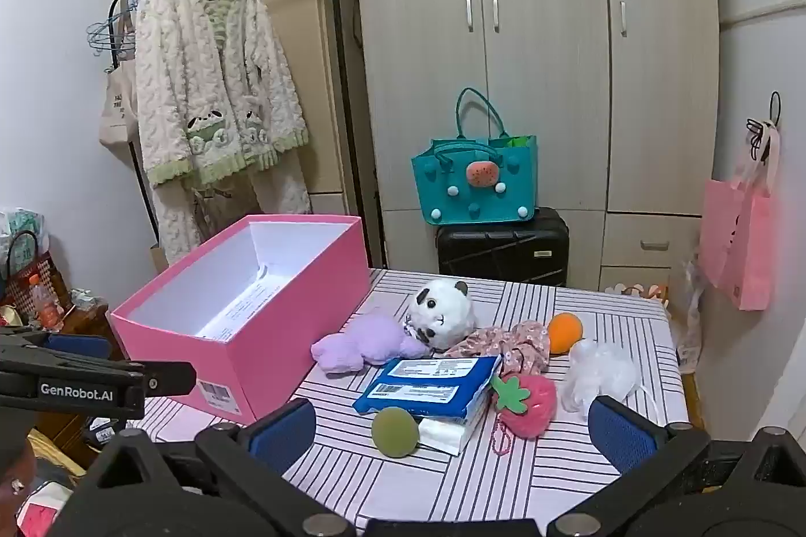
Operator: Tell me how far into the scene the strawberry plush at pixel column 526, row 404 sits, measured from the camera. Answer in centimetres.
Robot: roughly 36cm
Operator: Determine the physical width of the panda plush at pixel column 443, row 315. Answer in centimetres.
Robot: roughly 8cm
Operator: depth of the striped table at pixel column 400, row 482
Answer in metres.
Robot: roughly 0.33m
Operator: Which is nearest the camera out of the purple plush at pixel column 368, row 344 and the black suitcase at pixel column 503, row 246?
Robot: the purple plush
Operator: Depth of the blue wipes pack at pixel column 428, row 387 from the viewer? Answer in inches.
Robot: roughly 15in
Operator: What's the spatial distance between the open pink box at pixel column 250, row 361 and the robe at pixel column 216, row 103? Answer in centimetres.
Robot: roughly 94cm
